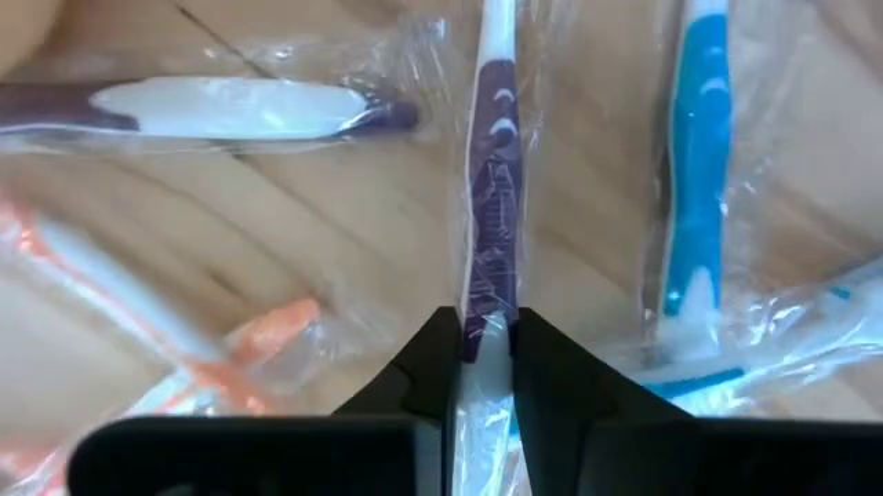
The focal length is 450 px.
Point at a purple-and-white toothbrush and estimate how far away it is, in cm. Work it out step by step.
Location: (494, 167)
Edge pixels: (468, 247), (518, 249)
Apparent size = √((518 − 468)² + (249 − 247)²) = 50 px
Physical size ≈ 1.1 cm
Depth = focal length × physical size / apparent size = 450 × 1.1 / 50 = 9.9 cm
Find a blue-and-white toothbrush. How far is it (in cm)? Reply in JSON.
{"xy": [700, 131], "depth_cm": 8.9}
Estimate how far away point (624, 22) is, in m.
0.085
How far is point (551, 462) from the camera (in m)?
0.072
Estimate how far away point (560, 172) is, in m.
0.098
